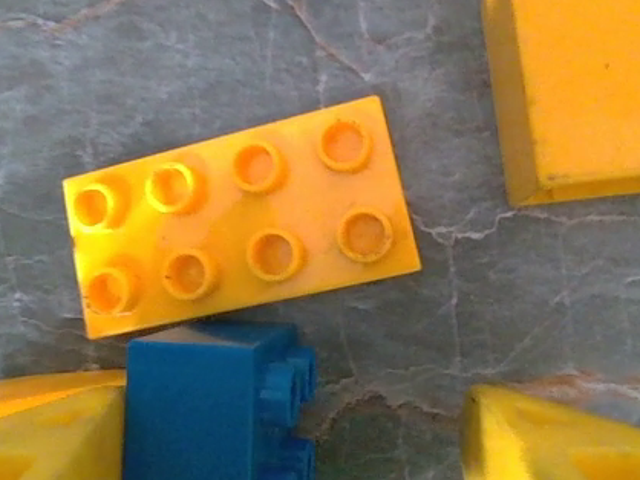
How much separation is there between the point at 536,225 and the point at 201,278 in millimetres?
61

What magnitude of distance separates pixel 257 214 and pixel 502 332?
48mm

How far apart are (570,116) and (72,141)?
0.321 feet

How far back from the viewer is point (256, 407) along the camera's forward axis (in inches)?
3.41

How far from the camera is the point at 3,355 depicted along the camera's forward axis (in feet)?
0.415

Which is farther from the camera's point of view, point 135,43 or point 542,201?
point 135,43

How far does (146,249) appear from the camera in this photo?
11.0cm

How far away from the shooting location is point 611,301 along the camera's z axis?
0.106 metres

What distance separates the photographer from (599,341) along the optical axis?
106mm

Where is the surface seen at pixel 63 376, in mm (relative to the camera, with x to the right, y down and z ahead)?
(-52, 28, 121)

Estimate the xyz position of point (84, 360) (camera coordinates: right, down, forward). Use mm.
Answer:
(-48, 25, 123)

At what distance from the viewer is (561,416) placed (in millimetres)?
82

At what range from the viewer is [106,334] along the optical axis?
11.2 cm

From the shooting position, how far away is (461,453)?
0.099 m
